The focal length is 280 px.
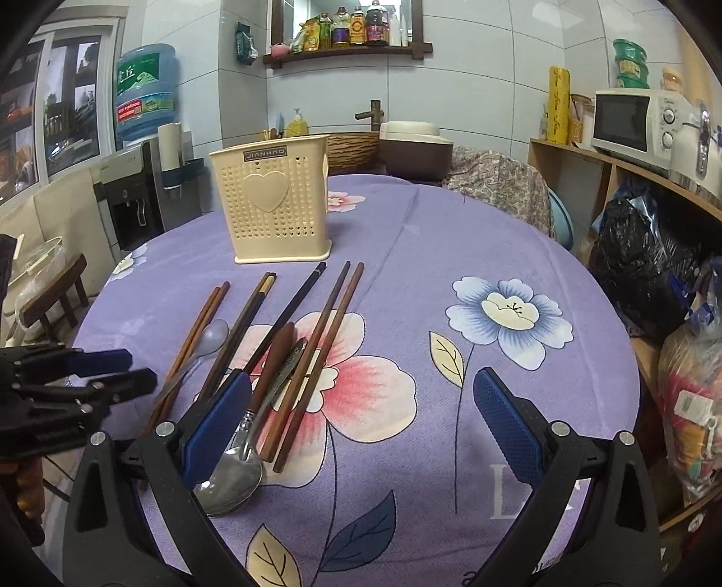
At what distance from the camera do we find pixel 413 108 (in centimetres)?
103.9

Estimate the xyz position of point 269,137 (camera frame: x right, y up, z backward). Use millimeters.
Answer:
(-438, 736, -1132)

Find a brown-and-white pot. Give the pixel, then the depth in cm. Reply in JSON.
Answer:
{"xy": [415, 145], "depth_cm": 70.7}

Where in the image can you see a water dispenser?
(136,190)

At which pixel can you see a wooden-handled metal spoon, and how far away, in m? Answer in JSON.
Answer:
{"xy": [230, 479], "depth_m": 0.119}

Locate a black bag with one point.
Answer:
(641, 262)

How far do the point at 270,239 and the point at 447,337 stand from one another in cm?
24.0

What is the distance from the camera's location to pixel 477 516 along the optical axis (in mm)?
106

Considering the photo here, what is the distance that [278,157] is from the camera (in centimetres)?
27.3

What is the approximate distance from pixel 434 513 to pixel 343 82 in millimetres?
1402

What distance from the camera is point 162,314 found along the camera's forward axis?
0.260m

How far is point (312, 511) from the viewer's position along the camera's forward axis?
11.5 cm

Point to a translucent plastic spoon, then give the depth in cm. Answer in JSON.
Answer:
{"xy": [215, 337], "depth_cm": 23.2}

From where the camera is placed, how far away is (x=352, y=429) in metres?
0.163

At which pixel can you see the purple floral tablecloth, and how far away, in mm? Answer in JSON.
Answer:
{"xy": [451, 226], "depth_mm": 442}

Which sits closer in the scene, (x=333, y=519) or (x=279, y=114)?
(x=333, y=519)

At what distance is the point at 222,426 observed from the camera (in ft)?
0.258

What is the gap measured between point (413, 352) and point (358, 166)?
830 millimetres

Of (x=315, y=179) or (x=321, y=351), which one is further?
(x=315, y=179)

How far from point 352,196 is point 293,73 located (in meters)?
0.965

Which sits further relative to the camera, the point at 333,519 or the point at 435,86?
the point at 435,86

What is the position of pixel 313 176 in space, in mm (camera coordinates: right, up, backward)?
(-53, 128, -289)

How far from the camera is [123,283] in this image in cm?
31.8
